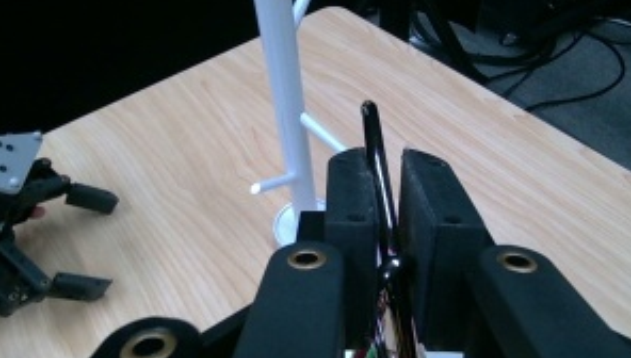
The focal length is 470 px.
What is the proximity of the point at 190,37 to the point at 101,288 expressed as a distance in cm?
80.8

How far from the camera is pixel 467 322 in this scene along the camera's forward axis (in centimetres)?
7.8

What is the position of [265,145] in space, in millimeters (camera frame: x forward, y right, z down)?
(486, -51, -34)

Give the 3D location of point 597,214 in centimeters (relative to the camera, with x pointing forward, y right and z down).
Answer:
(38.8, 24.7, 3.1)

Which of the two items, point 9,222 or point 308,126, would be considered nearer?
point 308,126

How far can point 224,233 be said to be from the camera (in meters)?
0.417

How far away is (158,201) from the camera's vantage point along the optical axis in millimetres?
450

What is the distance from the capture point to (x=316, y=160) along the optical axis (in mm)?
466

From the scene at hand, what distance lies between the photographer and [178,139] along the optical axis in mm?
507

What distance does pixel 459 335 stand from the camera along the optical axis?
3.16 inches

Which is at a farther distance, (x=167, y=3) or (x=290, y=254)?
(x=167, y=3)

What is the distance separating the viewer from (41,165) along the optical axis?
1.351 feet

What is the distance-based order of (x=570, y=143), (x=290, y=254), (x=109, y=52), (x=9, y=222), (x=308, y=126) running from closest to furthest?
(x=290, y=254)
(x=308, y=126)
(x=9, y=222)
(x=570, y=143)
(x=109, y=52)

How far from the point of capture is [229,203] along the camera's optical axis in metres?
0.439

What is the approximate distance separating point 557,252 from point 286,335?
37.3cm

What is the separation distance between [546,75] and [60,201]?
1.499 m

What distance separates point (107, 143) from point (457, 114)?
1.239 ft

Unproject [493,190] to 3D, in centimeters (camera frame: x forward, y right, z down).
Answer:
(41.7, 16.4, 1.1)

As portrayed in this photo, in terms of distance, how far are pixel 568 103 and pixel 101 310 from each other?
4.747ft

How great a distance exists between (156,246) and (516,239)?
1.017ft

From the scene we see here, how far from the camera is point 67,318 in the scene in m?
0.378

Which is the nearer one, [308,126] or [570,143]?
[308,126]

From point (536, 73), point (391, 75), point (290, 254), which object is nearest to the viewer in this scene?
point (290, 254)
